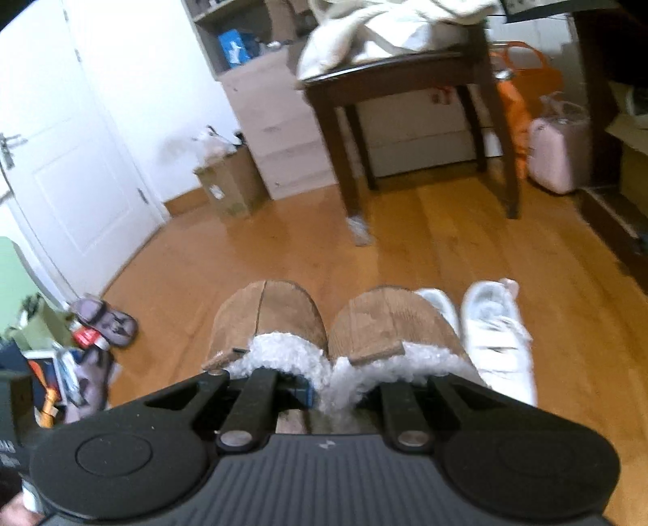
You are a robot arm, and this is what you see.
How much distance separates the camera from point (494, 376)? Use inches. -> 13 inches.
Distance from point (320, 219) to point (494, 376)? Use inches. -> 30 inches.
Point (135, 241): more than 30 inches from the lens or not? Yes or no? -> Yes.
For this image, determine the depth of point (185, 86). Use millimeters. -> 1266 millimeters.
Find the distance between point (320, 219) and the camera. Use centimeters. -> 98 centimeters.
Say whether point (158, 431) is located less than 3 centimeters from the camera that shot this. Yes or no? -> No.
